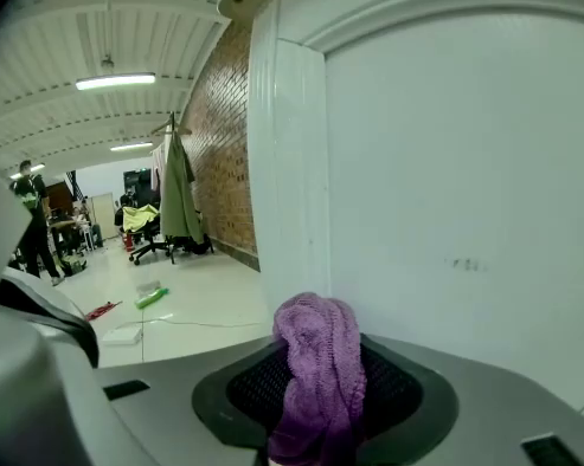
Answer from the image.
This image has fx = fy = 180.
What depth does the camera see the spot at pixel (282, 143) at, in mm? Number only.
129
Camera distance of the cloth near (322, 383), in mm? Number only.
67
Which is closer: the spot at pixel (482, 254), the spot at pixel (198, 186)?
spot at pixel (482, 254)
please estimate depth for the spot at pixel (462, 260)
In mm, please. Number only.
54
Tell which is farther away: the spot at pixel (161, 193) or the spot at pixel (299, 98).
spot at pixel (161, 193)
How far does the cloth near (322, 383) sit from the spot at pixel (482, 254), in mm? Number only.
92
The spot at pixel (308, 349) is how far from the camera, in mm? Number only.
77
